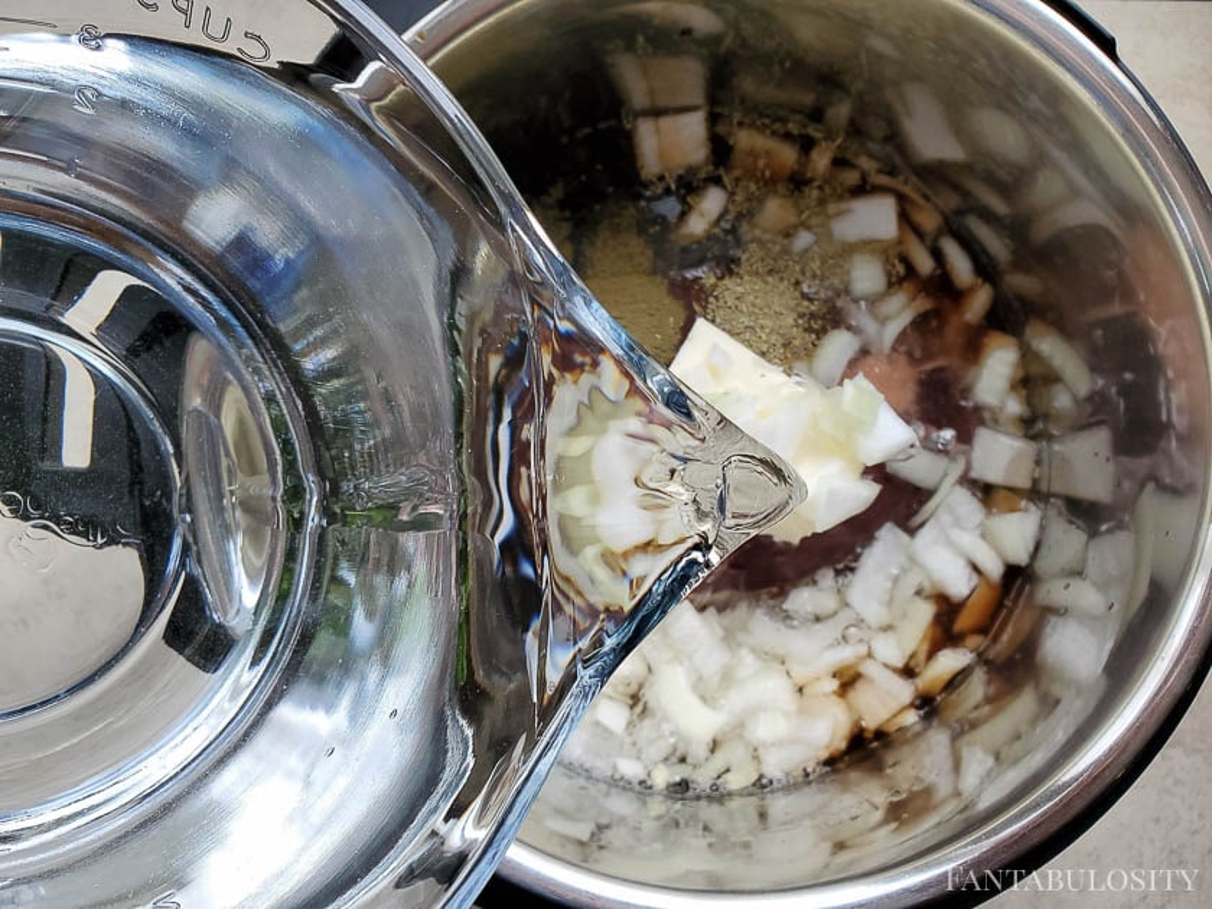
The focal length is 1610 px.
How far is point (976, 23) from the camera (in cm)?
35.6
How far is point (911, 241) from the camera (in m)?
0.42
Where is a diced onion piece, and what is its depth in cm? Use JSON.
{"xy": [877, 576], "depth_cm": 41.5}
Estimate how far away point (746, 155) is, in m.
0.42
